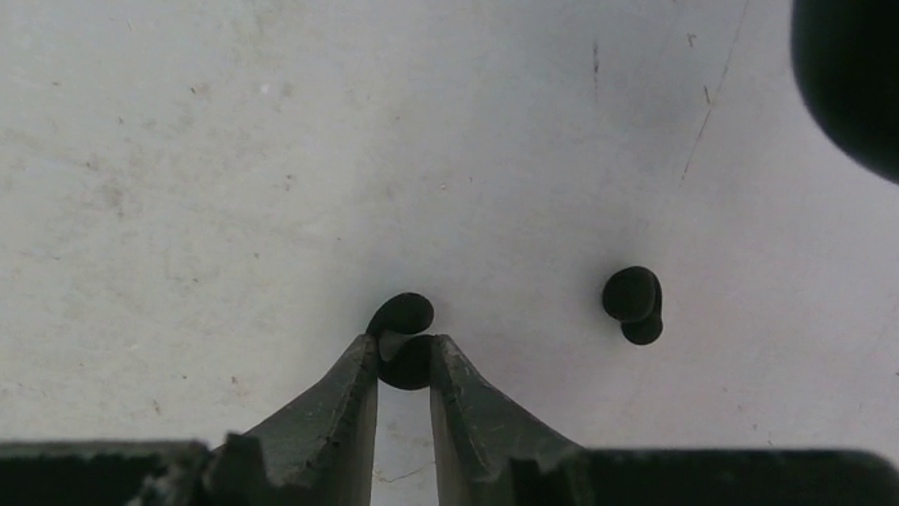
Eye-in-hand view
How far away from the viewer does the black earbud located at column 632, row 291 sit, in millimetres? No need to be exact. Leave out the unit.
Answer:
182
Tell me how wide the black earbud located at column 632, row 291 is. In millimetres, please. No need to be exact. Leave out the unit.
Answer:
20
